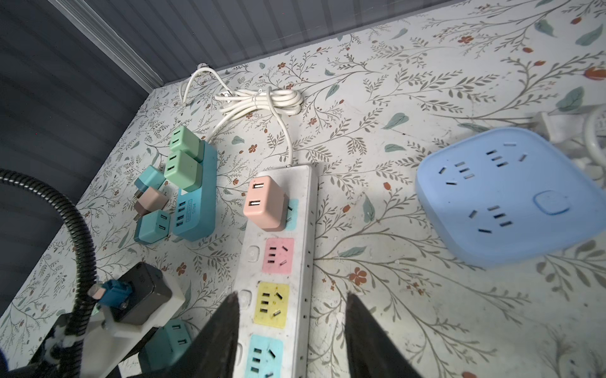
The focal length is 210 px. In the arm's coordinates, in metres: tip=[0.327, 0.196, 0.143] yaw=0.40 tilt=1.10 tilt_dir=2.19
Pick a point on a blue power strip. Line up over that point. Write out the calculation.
Blue power strip: pixel (196, 203)
Going straight down, the gripper lands at: (346, 319)
Gap right in the image ≈ -0.188 m
Gap up in the image ≈ 0.137 m
Image right, in the arm's axes = (cos(yaw), sin(yaw)) = (cos(0.40), sin(0.40)) = (0.921, 0.389)
Image up, in the arm's axes = (-sin(yaw), cos(yaw)) = (-0.389, 0.921)
Move = gap right · image right + gap up · image up = -0.188 · (0.921, 0.389) + 0.137 · (-0.389, 0.921) = (-0.226, 0.053) m
New position = tip + move = (0.327, 0.196) + (-0.226, 0.053) = (0.101, 0.249) m
Length of the move = √((-0.226)² + 0.053²) = 0.232 m
Lined up before moving (within 0.02 m)? 0.232 ≥ 0.02, so no
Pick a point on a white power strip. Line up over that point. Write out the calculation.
White power strip: pixel (272, 347)
Going straight down, the gripper lands at: (346, 319)
Gap right in the image ≈ -0.061 m
Gap up in the image ≈ -0.020 m
Image right, in the arm's axes = (cos(yaw), sin(yaw)) = (cos(0.40), sin(0.40)) = (0.921, 0.389)
Image up, in the arm's axes = (-sin(yaw), cos(yaw)) = (-0.389, 0.921)
Move = gap right · image right + gap up · image up = -0.061 · (0.921, 0.389) + (-0.020) · (-0.389, 0.921) = (-0.048, -0.042) m
New position = tip + move = (0.327, 0.196) + (-0.048, -0.042) = (0.279, 0.154) m
Length of the move = √((-0.048)² + (-0.042)²) = 0.064 m
Lined up before moving (within 0.02 m)? 0.064 ≥ 0.02, so no
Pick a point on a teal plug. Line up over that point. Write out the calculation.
Teal plug: pixel (152, 223)
Going straight down, the gripper lands at: (346, 319)
Gap right in the image ≈ -0.280 m
Gap up in the image ≈ 0.127 m
Image right, in the arm's axes = (cos(yaw), sin(yaw)) = (cos(0.40), sin(0.40)) = (0.921, 0.389)
Image up, in the arm's axes = (-sin(yaw), cos(yaw)) = (-0.389, 0.921)
Move = gap right · image right + gap up · image up = -0.280 · (0.921, 0.389) + 0.127 · (-0.389, 0.921) = (-0.307, 0.008) m
New position = tip + move = (0.327, 0.196) + (-0.307, 0.008) = (0.020, 0.204) m
Length of the move = √((-0.307)² + 0.008²) = 0.307 m
Lined up before moving (within 0.02 m)? 0.307 ≥ 0.02, so no
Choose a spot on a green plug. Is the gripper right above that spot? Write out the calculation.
Green plug: pixel (186, 142)
Going straight down, the gripper lands at: (346, 319)
Gap right in the image ≈ -0.194 m
Gap up in the image ≈ 0.217 m
Image right, in the arm's axes = (cos(yaw), sin(yaw)) = (cos(0.40), sin(0.40)) = (0.921, 0.389)
Image up, in the arm's axes = (-sin(yaw), cos(yaw)) = (-0.389, 0.921)
Move = gap right · image right + gap up · image up = -0.194 · (0.921, 0.389) + 0.217 · (-0.389, 0.921) = (-0.263, 0.124) m
New position = tip + move = (0.327, 0.196) + (-0.263, 0.124) = (0.064, 0.320) m
Length of the move = √((-0.263)² + 0.124²) = 0.291 m
Lined up (within 0.02 m)? 0.291 ≥ 0.02, so no
